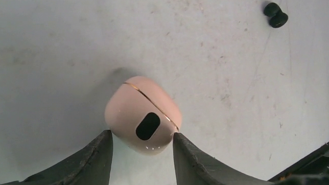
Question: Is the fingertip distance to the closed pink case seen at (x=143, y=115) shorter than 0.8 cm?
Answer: Nope

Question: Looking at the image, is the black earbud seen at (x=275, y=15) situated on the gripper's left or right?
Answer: Right

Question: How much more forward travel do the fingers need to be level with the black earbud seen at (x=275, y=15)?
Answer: 13.8 cm

